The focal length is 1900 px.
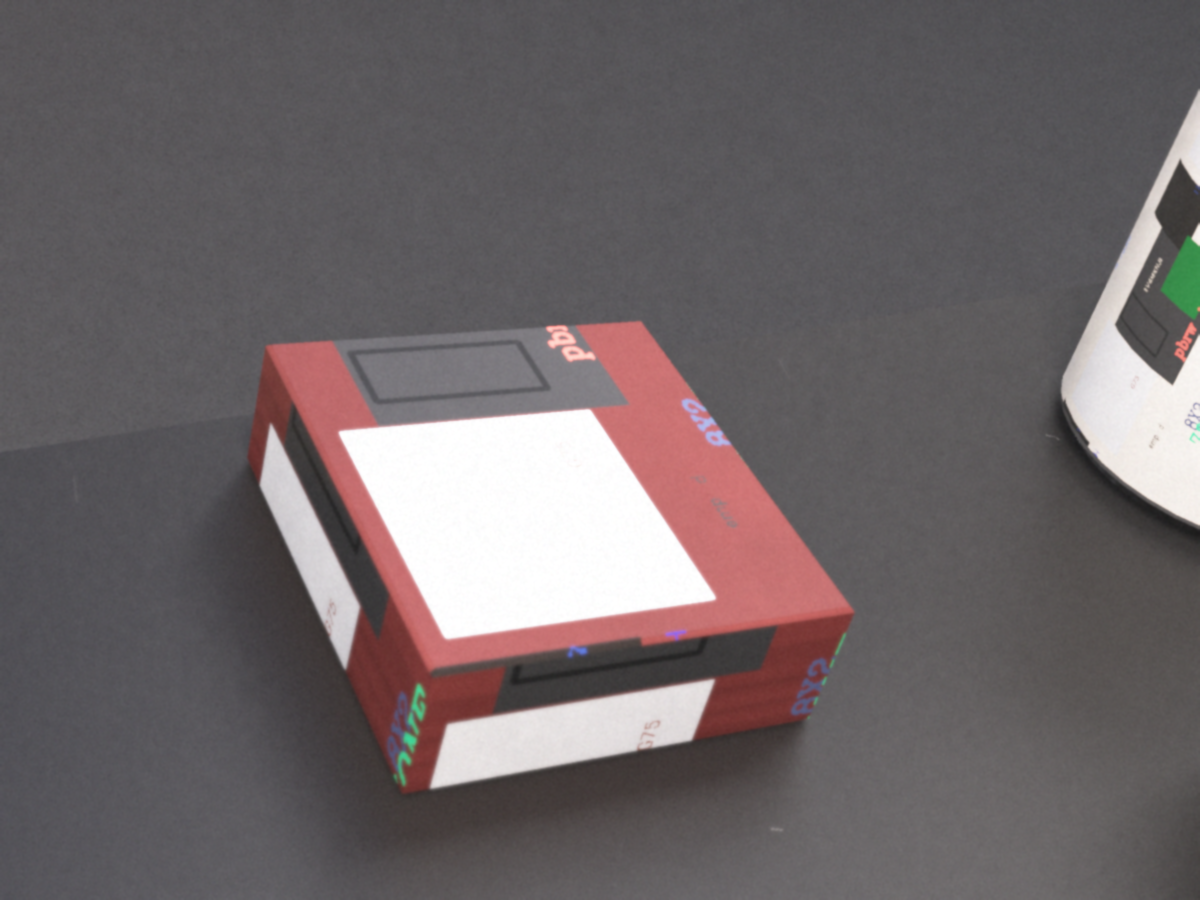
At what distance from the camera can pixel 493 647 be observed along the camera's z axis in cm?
28.4

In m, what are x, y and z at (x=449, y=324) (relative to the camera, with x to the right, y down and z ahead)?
(-0.137, -0.114, 1.727)

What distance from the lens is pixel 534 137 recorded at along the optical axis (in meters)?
2.048

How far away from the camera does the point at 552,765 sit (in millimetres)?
304

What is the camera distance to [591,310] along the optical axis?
1803mm

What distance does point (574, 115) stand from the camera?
2.111 metres

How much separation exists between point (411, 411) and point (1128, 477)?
0.164 metres

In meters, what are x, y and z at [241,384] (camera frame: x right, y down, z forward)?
(-0.299, -0.055, 1.583)

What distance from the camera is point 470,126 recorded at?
203.3 cm

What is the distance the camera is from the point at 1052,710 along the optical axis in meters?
0.346

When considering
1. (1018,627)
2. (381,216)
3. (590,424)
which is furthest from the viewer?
(381,216)

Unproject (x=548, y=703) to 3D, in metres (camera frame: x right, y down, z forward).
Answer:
(-0.008, 0.039, 0.293)

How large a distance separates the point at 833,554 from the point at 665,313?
1.472 m

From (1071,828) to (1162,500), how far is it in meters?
0.100

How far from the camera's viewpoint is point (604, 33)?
230.0 centimetres

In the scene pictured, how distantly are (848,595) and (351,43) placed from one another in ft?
6.083

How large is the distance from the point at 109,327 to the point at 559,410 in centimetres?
133.3

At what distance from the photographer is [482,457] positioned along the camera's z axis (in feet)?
1.049

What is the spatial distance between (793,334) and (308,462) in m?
0.147

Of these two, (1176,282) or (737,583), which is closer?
(737,583)

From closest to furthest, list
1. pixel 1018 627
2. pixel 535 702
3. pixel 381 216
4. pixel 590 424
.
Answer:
1. pixel 535 702
2. pixel 590 424
3. pixel 1018 627
4. pixel 381 216
